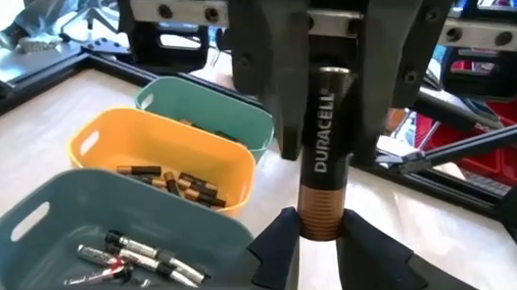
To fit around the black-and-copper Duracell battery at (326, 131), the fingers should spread 1.3 cm.
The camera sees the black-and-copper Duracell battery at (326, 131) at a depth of 9.0 cm.
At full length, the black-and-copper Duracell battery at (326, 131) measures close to 4.9 cm.
